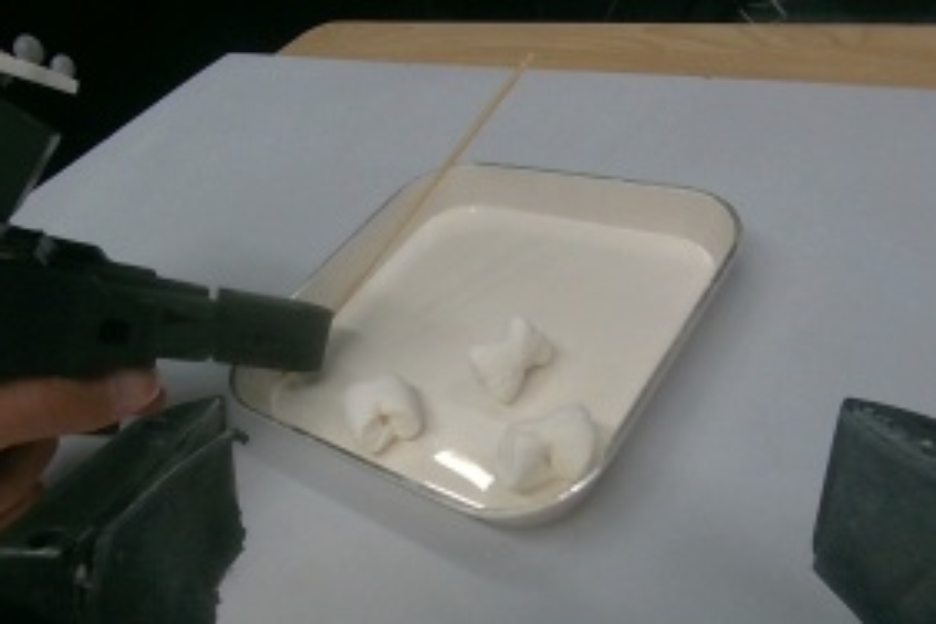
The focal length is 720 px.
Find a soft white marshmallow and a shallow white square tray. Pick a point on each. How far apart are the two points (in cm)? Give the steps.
Soft white marshmallow: pixel (383, 416), depth ≈ 23.8 cm
Shallow white square tray: pixel (592, 257), depth ≈ 27.8 cm
Offset across the image ≈ 9.7 cm
Depth offset = 27.8 − 23.8 = 4.0 cm
Distance = √(offset across the image² + depth offset²) = √(9.7² + 4.0²) = 10.5 cm
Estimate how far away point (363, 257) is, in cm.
30.6
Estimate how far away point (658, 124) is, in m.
0.331
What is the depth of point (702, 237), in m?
0.261
